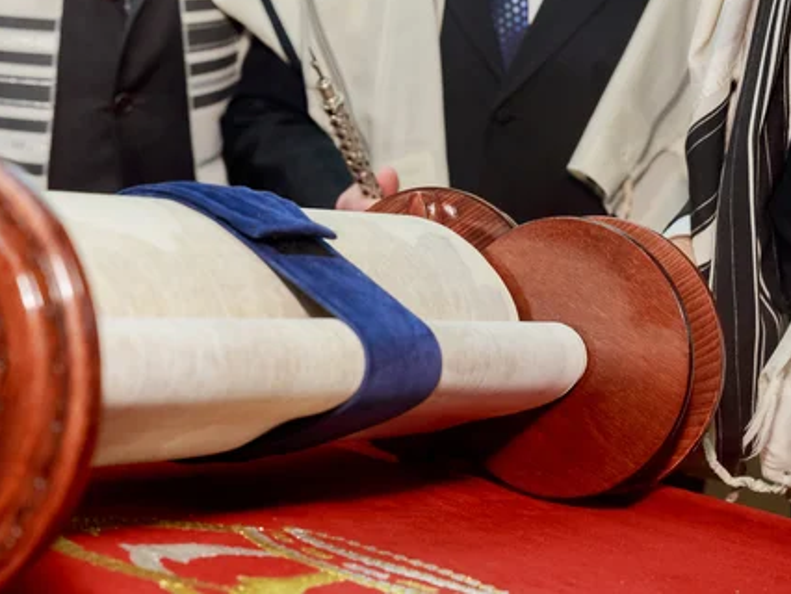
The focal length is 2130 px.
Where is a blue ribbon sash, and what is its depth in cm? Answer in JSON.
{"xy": [338, 297], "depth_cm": 162.5}
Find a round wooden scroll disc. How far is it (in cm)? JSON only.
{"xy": [613, 372], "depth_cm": 180.2}
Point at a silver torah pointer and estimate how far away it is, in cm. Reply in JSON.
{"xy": [346, 134], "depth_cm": 216.3}
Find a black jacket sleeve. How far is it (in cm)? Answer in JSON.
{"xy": [279, 136], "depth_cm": 245.0}
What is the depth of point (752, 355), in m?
1.946
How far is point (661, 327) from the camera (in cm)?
179.6
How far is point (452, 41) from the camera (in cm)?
242.5
